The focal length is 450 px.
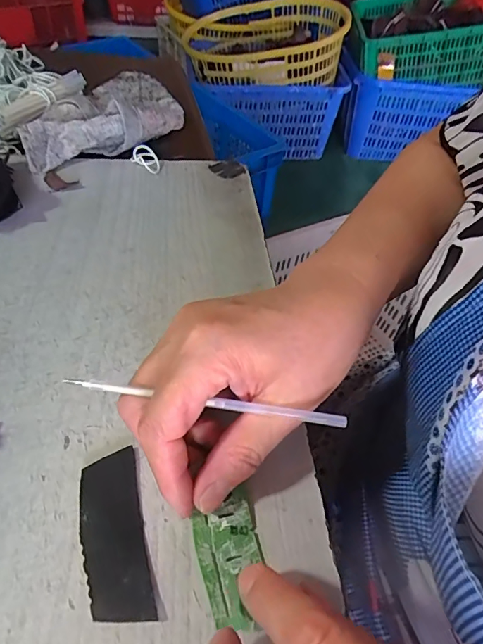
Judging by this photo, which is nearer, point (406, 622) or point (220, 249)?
point (406, 622)

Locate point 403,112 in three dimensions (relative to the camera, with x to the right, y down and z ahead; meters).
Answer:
(0.645, -0.835, 1.792)

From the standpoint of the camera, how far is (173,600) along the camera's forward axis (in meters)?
0.186

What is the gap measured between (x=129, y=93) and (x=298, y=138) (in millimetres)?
1458

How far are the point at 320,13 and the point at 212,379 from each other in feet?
6.965

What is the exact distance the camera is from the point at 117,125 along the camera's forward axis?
1.319ft

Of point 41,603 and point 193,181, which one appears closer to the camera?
point 41,603

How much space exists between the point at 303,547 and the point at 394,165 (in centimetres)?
28.1

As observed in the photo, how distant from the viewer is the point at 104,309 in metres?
0.288

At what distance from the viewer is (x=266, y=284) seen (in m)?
0.309

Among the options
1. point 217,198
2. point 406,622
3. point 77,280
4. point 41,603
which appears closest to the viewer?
point 41,603

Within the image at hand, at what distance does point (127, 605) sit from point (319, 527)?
89 millimetres

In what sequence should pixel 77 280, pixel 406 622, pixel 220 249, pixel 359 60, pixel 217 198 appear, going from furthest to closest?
1. pixel 359 60
2. pixel 217 198
3. pixel 220 249
4. pixel 77 280
5. pixel 406 622

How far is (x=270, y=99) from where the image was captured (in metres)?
1.697

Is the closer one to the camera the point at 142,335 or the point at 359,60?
the point at 142,335

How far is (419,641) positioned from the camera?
0.805 ft

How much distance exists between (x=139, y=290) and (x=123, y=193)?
0.380ft

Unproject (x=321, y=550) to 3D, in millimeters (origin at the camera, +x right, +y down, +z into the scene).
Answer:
(36, 103, 203)

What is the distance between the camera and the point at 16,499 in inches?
8.20

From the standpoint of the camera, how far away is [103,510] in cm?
20.7

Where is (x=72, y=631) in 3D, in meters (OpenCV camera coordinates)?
(-0.066, 0.122, 0.177)

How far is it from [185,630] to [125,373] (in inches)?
5.10

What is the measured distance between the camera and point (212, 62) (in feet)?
5.277
